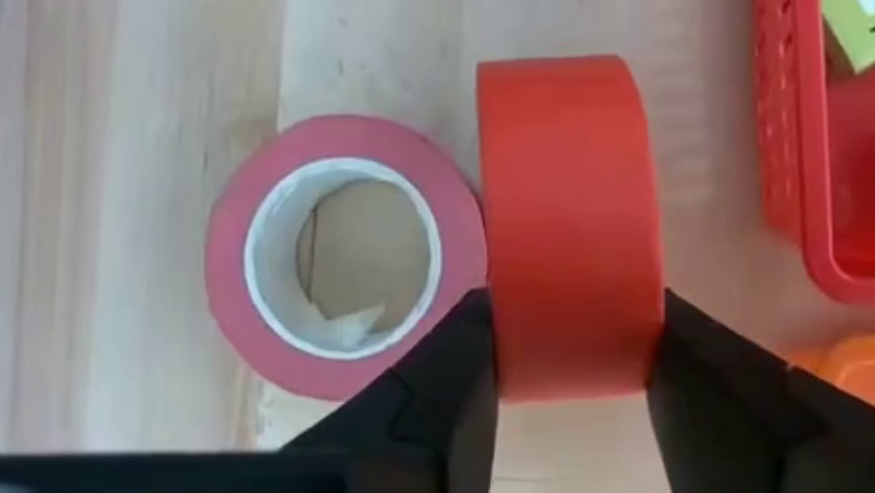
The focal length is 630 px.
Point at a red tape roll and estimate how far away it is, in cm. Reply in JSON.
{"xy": [570, 191], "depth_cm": 8.9}
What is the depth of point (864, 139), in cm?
15.6
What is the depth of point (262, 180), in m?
0.142
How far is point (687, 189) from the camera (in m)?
0.158
